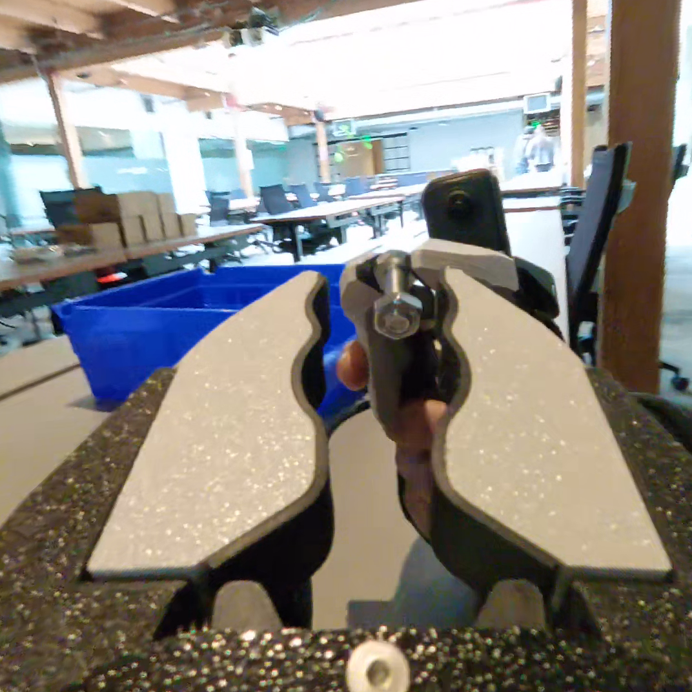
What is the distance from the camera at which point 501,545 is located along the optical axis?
2.63 inches

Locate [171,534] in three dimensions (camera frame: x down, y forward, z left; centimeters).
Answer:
(2.4, 6.9, 2.2)

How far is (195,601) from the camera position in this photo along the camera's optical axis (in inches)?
2.57

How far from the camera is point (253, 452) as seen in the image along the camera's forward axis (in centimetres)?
8.0

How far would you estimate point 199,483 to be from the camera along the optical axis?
76 millimetres

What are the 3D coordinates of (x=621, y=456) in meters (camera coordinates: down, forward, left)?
(0.017, 0.076, -0.042)

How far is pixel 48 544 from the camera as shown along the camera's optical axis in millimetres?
69

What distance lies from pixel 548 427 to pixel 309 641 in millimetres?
49

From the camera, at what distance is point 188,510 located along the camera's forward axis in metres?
0.072

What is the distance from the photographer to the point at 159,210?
2979 mm

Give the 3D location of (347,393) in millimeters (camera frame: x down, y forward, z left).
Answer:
(44, 485, -5)

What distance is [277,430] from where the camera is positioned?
8.4 centimetres

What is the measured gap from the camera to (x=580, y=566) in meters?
0.063
